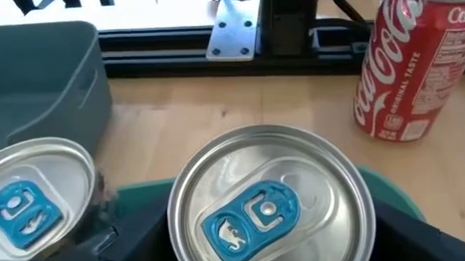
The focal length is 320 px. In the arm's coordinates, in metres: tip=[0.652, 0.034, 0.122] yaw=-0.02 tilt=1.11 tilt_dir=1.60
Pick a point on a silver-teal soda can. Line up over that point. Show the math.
Silver-teal soda can: at (269, 218)
Going straight down, the gripper lands at: (251, 204)
Gap right in the picture ~ 0.004 m
Gap up in the picture ~ -0.019 m
Picture right, in the arm's axes = (cos(yaw), sin(yaw)) = (cos(-0.02), sin(-0.02)) = (1.000, -0.020)
Picture up, in the arm's axes = (-sin(yaw), cos(yaw)) = (0.020, 1.000)
Move = gap right * picture right + gap up * picture up = 0.004 * (1.000, -0.020) + (-0.019) * (0.020, 1.000) = (0.004, -0.019) m
Goal = tip + move = (0.652, 0.034) + (0.004, -0.019) = (0.656, 0.015) m
Distance to move = sqrt(0.004**2 + (-0.019)**2) = 0.019 m
Lined up already (within 0.02 m)? 0.019 < 0.02, so yes
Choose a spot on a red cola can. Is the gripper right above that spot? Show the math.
Red cola can: at (418, 49)
Going straight down, the gripper lands at: (251, 204)
Gap right in the picture ~ 0.111 m
Gap up in the picture ~ 0.122 m
Picture right, in the arm's axes = (cos(yaw), sin(yaw)) = (cos(-0.02), sin(-0.02)) = (1.000, -0.020)
Picture up, in the arm's axes = (-sin(yaw), cos(yaw)) = (0.020, 1.000)
Move = gap right * picture right + gap up * picture up = 0.111 * (1.000, -0.020) + 0.122 * (0.020, 1.000) = (0.113, 0.120) m
Goal = tip + move = (0.652, 0.034) + (0.113, 0.120) = (0.765, 0.154) m
Distance to move = sqrt(0.113**2 + 0.120**2) = 0.165 m
Lined up (within 0.02 m)? 0.165 >= 0.02, so no
